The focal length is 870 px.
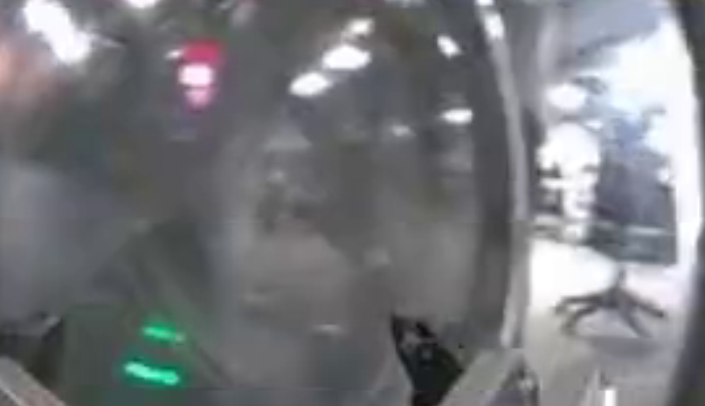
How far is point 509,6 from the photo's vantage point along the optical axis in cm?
39.3

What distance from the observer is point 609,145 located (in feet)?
1.296

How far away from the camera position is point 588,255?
40.1 cm

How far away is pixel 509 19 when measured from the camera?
0.394 meters

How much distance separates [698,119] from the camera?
1.290 feet

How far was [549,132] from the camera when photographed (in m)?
0.399

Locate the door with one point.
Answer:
(137, 82)
